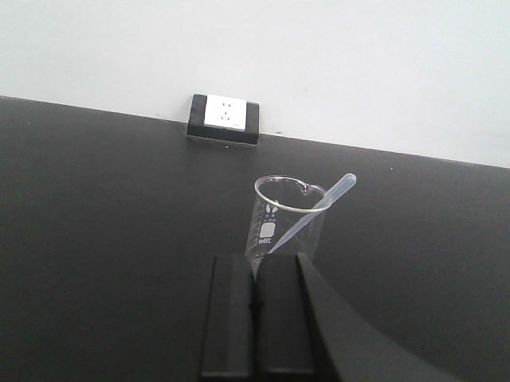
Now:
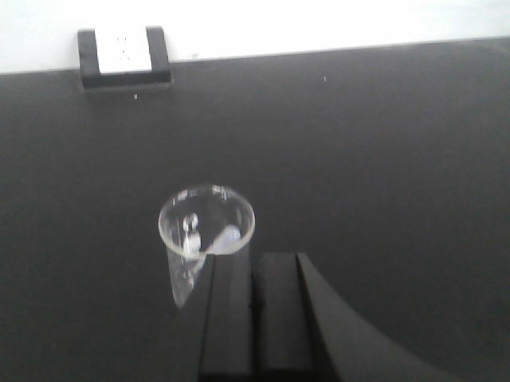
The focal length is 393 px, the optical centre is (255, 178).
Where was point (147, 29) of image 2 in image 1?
[248, 103]
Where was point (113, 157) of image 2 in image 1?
[203, 177]
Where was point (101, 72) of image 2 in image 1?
[205, 123]
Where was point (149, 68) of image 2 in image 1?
[242, 129]
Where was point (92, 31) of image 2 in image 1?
[205, 96]
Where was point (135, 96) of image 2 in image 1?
[227, 147]
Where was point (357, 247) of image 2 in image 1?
[414, 281]
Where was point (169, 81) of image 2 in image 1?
[255, 143]
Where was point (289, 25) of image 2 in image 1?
[364, 123]
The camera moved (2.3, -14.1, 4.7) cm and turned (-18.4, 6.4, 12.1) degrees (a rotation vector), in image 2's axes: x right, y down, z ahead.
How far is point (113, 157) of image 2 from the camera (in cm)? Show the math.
Match in image 1: (203, 177)
Lens distortion: small
Without the rotation = (203, 177) rotated by (18.4, -6.4, -12.1) degrees = (141, 63)
Parallax in y = 63 - 157 = -94 px
Pixels from centre = 63 - 178 = -115 px
Depth = (focal length × move down - pixels from centre × move ahead) / parallax = (393 × (-14.1) - (-115) × 4.7) / (-94) = (-5541.3 - (-540.5)) / (-94) = -5000.8 / (-94) = 53.2 cm
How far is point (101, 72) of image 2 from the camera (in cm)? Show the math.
Match in image 1: (205, 123)
Lens distortion: small
Without the rotation = (205, 123) rotated by (18.4, -6.4, -12.1) degrees = (126, 0)
Parallax in y = 0 - 72 = -72 px
Pixels from centre = 0 - 178 = -178 px
Depth = (focal length × move down - pixels from centre × move ahead) / parallax = (393 × (-14.1) - (-178) × 4.7) / (-72) = (-5541.3 - (-836.6)) / (-72) = -4704.7 / (-72) = 65.3 cm
